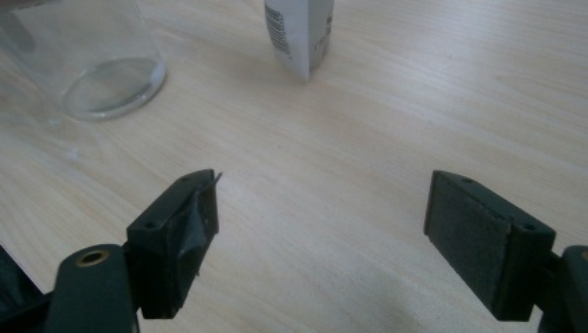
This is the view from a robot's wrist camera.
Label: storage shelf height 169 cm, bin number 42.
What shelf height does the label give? The label gives a shelf height of 169 cm.
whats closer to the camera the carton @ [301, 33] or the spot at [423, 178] The spot at [423, 178].
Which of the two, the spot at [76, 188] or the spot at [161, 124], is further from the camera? The spot at [161, 124].
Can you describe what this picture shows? A dark gripper is open above a pale wood-grain tabletop, with a clear, round-bottomed container and part of a white item with a barcode near the top.
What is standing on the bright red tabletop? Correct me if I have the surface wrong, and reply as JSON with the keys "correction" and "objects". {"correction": "The tabletop is not bright red; it is a pale wood colour.", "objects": ["a clear, see-through container", "a white object with a barcode"]}
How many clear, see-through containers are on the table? There is one clear container on the table.
